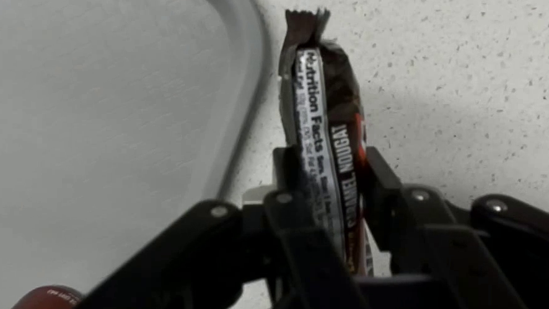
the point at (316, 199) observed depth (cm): 15.2
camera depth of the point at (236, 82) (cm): 25.6
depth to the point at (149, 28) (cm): 26.0
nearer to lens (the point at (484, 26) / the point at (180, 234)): point at (180, 234)
